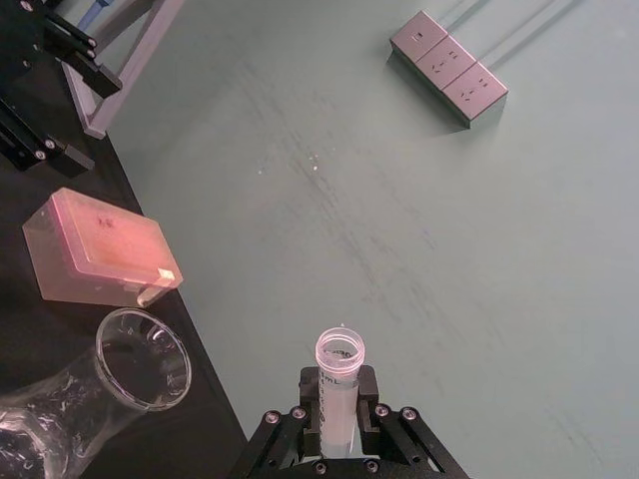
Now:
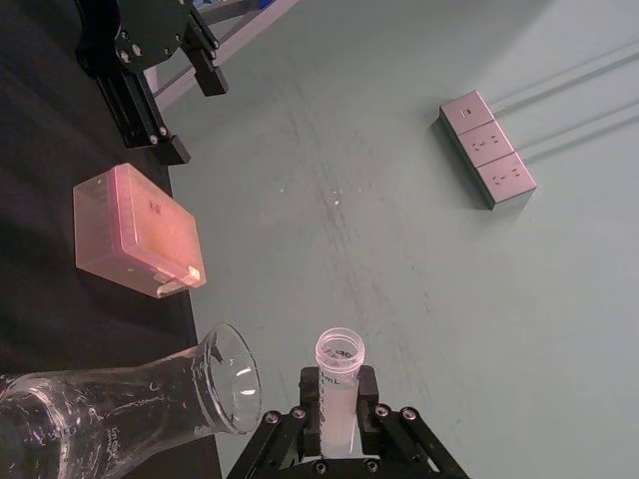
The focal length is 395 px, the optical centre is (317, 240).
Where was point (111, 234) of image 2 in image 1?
[64, 259]
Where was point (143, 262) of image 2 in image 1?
[106, 278]
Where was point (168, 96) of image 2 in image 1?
[107, 111]
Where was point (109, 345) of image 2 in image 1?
hidden
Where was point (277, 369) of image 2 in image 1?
[302, 343]
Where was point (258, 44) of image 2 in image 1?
[197, 34]
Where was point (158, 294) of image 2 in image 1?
[140, 304]
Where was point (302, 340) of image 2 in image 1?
[318, 310]
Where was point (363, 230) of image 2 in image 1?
[348, 186]
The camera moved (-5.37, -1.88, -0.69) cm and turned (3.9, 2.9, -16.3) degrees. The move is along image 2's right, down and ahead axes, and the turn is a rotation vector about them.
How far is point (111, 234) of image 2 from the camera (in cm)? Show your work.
Match in image 1: (64, 259)
Lens distortion: small
Without the rotation = (64, 259) rotated by (-3.9, -2.9, 16.3) degrees = (36, 210)
Shift in x = 36 - 111 = -75 px
Pixels from centre = 36 - 317 = -281 px
Depth = (focal length × move right - pixels from centre × move ahead) / shift = (395 × (-5.37) - (-281) × (-0.69)) / (-75) = (-2121.15 - 193.89) / (-75) = -2315.04 / (-75) = 30.9 cm
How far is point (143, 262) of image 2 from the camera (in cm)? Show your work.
Match in image 1: (106, 278)
Lens distortion: small
Without the rotation = (106, 278) rotated by (-3.9, -2.9, 16.3) degrees = (73, 241)
Shift in x = 73 - 143 = -70 px
Pixels from centre = 73 - 317 = -244 px
Depth = (focal length × move right - pixels from centre × move ahead) / shift = (395 × (-5.37) - (-244) × (-0.69)) / (-70) = (-2121.15 - 168.36) / (-70) = -2289.51 / (-70) = 32.7 cm
